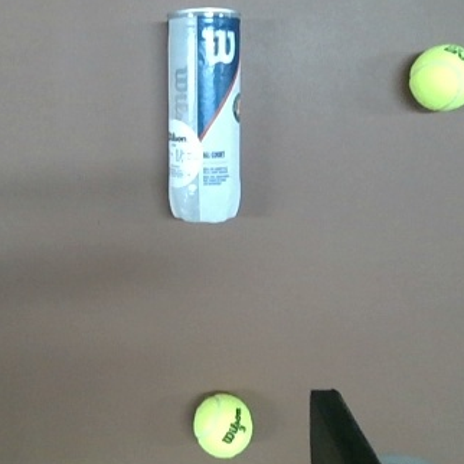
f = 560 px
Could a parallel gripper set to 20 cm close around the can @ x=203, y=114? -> yes
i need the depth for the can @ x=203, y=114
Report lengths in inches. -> around 21.5 in
